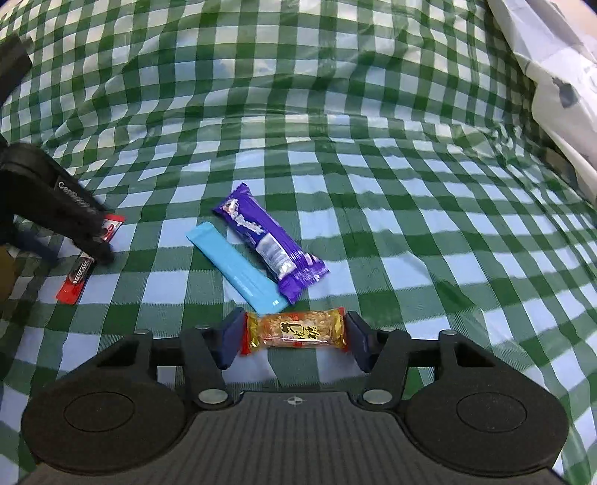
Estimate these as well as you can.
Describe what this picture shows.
A black robotic gripper holds a small wrapped snack above a green and white checked cloth, with a few other packets lying on it and another black gripper at the left.
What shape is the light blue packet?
A long, thin rectangle
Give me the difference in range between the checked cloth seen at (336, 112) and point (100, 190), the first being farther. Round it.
Roughly 11 cm
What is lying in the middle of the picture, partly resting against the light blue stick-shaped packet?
It is a snack in a shiny purple wrapper with crimped ends.
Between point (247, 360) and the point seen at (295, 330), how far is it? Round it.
Roughly 3 cm
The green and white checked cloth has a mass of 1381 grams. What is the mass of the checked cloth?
1381 grams
